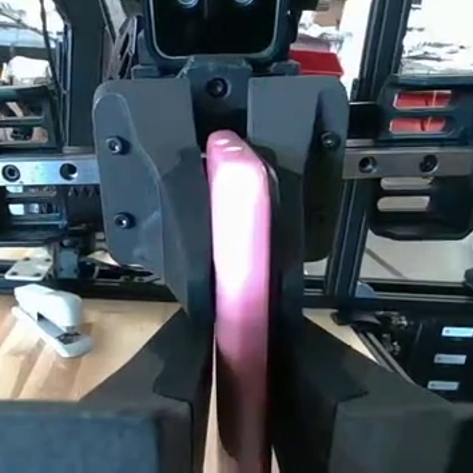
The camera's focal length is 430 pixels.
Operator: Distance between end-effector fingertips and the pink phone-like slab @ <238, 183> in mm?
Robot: Approximately 43 mm
